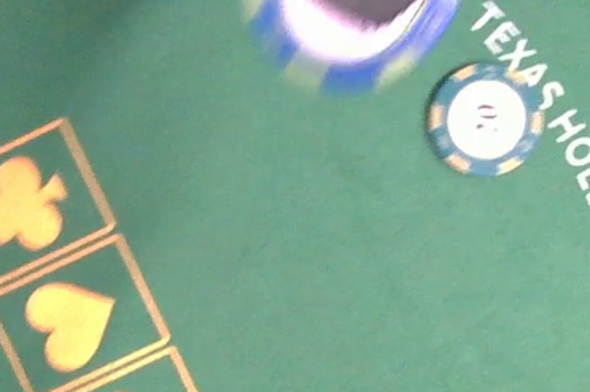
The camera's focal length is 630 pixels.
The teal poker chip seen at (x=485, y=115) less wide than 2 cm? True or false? false
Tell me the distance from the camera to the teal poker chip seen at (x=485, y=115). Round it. 22 cm
